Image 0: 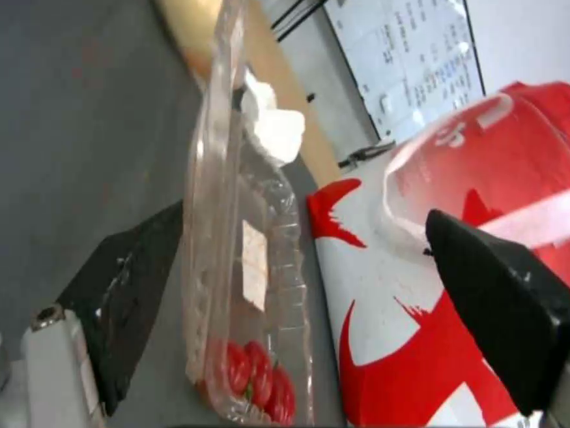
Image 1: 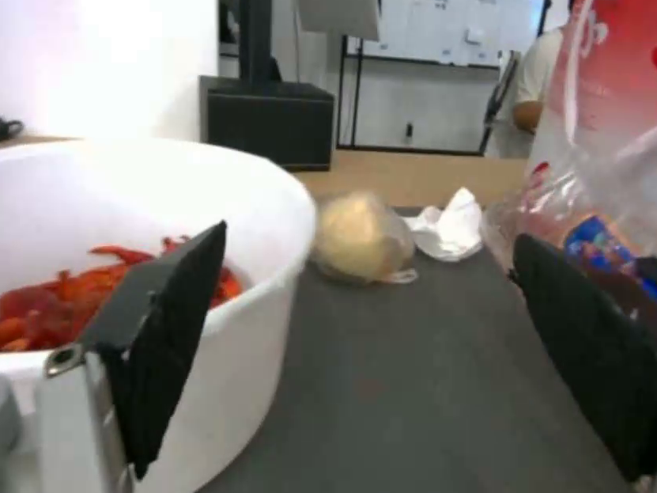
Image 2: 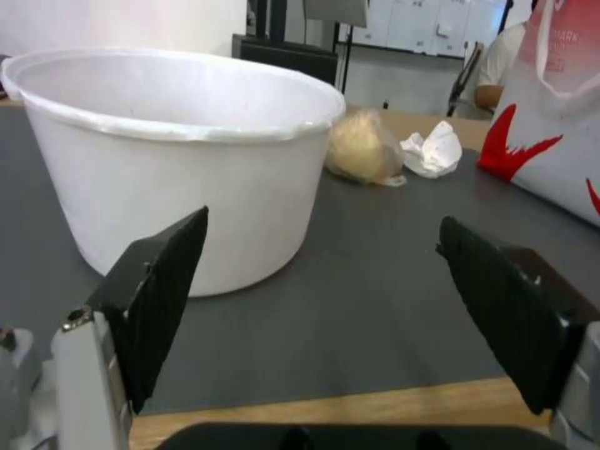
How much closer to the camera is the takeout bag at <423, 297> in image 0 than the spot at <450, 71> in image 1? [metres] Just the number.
2.87
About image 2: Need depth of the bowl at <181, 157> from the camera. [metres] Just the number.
0.14
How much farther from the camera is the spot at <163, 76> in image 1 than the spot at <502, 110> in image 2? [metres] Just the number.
0.22
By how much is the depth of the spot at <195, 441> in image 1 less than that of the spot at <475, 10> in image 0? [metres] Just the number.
2.45
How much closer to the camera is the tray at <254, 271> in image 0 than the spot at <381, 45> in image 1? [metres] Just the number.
2.52
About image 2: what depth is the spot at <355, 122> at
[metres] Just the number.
0.36
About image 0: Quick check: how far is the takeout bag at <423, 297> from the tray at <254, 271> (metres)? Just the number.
0.16
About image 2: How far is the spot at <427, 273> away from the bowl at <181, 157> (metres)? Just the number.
0.20
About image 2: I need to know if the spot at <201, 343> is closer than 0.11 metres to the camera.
No.
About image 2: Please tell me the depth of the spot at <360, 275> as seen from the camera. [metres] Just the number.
0.24
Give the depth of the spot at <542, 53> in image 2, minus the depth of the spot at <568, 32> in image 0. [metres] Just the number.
-2.39
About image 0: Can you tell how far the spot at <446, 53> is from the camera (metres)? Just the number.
2.81
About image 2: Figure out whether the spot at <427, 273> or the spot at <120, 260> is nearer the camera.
spot at <120, 260>
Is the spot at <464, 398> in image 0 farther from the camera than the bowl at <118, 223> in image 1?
No.
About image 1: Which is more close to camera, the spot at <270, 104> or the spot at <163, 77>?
spot at <270, 104>
